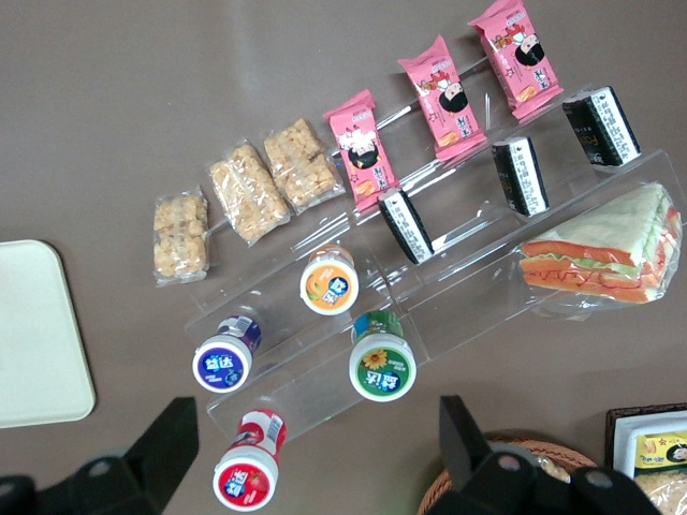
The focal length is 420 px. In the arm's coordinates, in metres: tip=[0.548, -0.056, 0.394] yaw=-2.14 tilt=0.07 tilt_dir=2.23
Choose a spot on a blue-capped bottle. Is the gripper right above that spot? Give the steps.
Blue-capped bottle: pixel (223, 362)
Going straight down, the gripper lands at: (344, 267)
Gap right in the image ≈ -0.120 m
Gap up in the image ≈ -0.093 m
Image right, in the arm's axes = (cos(yaw), sin(yaw)) = (cos(-2.14), sin(-2.14)) = (-0.539, -0.842)
Image up, in the arm's axes = (-sin(yaw), cos(yaw)) = (0.842, -0.539)
Move = gap right × image right + gap up × image up = -0.120 × (-0.539, -0.842) + (-0.093) × (0.842, -0.539) = (-0.014, 0.151) m
Goal = tip + move = (0.548, -0.056) + (-0.014, 0.151) = (0.534, 0.095) m
Length of the move = √((-0.014)² + 0.151²) = 0.152 m
Lined up (within 0.02 m)? 0.152 ≥ 0.02, so no
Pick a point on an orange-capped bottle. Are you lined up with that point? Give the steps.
Orange-capped bottle: pixel (330, 285)
Going straight down, the gripper lands at: (344, 267)
Gap right in the image ≈ -0.014 m
Gap up in the image ≈ -0.017 m
Image right, in the arm's axes = (cos(yaw), sin(yaw)) = (cos(-2.14), sin(-2.14)) = (-0.539, -0.842)
Image up, in the arm's axes = (-sin(yaw), cos(yaw)) = (0.842, -0.539)
Move = gap right × image right + gap up × image up = -0.014 × (-0.539, -0.842) + (-0.017) × (0.842, -0.539) = (-0.007, 0.021) m
Goal = tip + move = (0.548, -0.056) + (-0.007, 0.021) = (0.541, -0.035) m
Length of the move = √((-0.007)² + 0.021²) = 0.022 m
Lined up (within 0.02 m)? 0.022 ≥ 0.02, so no
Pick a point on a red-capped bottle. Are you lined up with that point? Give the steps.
Red-capped bottle: pixel (248, 472)
Going straight down, the gripper lands at: (344, 267)
Gap right in the image ≈ -0.085 m
Gap up in the image ≈ -0.168 m
Image right, in the arm's axes = (cos(yaw), sin(yaw)) = (cos(-2.14), sin(-2.14)) = (-0.539, -0.842)
Image up, in the arm's axes = (-sin(yaw), cos(yaw)) = (0.842, -0.539)
Move = gap right × image right + gap up × image up = -0.085 × (-0.539, -0.842) + (-0.168) × (0.842, -0.539) = (-0.096, 0.162) m
Goal = tip + move = (0.548, -0.056) + (-0.096, 0.162) = (0.452, 0.106) m
Length of the move = √((-0.096)² + 0.162²) = 0.188 m
Lined up (within 0.02 m)? 0.188 ≥ 0.02, so no
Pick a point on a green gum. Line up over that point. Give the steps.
Green gum: pixel (383, 366)
Going straight down, the gripper lands at: (344, 267)
Gap right in the image ≈ 0.033 m
Gap up in the image ≈ -0.069 m
Image right, in the arm's axes = (cos(yaw), sin(yaw)) = (cos(-2.14), sin(-2.14)) = (-0.539, -0.842)
Image up, in the arm's axes = (-sin(yaw), cos(yaw)) = (0.842, -0.539)
Move = gap right × image right + gap up × image up = 0.033 × (-0.539, -0.842) + (-0.069) × (0.842, -0.539) = (-0.076, 0.009) m
Goal = tip + move = (0.548, -0.056) + (-0.076, 0.009) = (0.472, -0.047) m
Length of the move = √((-0.076)² + 0.009²) = 0.077 m
Lined up before moving (within 0.02 m)? 0.077 ≥ 0.02, so no
